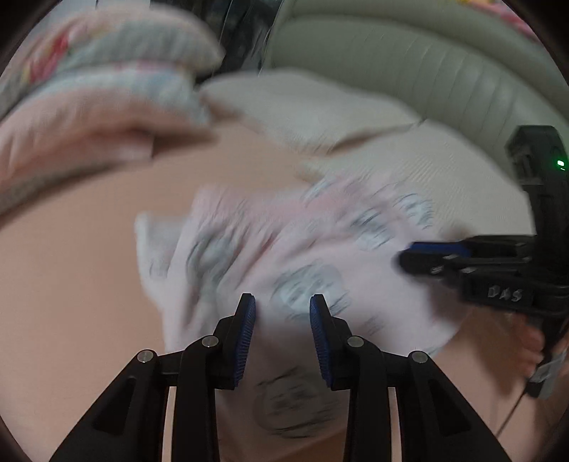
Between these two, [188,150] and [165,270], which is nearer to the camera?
[165,270]

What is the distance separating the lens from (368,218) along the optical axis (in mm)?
165

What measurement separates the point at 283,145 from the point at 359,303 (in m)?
0.267

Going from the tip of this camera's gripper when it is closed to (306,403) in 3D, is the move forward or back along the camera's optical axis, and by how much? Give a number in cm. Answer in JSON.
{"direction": "back", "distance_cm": 3.7}

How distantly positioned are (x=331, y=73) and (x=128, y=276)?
2.708 ft

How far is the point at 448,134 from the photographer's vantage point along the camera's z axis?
0.315 metres

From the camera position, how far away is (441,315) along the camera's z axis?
12.4cm

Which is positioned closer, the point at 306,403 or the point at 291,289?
the point at 306,403

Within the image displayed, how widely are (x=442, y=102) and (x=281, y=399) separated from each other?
66.1 centimetres

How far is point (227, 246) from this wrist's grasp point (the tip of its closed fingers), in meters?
0.048

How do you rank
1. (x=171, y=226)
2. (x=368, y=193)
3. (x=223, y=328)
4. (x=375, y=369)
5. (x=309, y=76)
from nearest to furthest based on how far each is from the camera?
(x=375, y=369) < (x=223, y=328) < (x=171, y=226) < (x=368, y=193) < (x=309, y=76)

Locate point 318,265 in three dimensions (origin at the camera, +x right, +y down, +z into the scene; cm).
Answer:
(2.4, 1.4, 13.7)

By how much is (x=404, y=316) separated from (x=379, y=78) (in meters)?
0.677

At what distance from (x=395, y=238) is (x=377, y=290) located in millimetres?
49

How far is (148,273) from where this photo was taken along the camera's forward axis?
0.428 ft

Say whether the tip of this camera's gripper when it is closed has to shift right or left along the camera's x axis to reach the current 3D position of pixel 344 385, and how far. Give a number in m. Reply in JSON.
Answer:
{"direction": "right", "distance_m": 0.023}

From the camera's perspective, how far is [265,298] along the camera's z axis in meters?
0.124

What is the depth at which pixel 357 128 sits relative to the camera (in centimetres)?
31.7

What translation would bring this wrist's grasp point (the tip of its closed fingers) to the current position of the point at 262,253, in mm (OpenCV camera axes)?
(-12, -28, 12)

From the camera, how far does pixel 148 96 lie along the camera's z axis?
0.203 m

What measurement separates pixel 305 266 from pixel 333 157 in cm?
20.4

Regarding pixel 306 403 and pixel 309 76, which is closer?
pixel 306 403

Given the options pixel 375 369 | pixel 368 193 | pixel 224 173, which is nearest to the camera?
pixel 375 369

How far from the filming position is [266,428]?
8.7cm

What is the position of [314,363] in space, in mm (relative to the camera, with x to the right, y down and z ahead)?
(18, 65, 105)

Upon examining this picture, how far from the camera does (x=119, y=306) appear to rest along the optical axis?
0.400 ft

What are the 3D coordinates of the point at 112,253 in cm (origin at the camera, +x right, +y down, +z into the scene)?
(-14.7, 0.9, 14.9)
